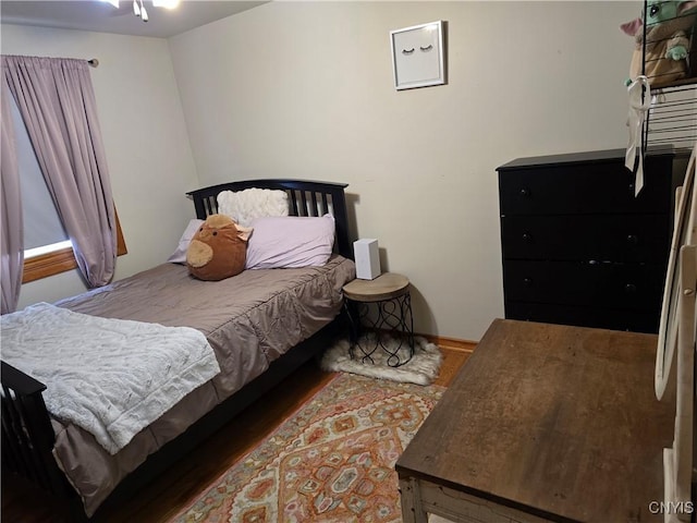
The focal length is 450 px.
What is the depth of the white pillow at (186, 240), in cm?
323.2
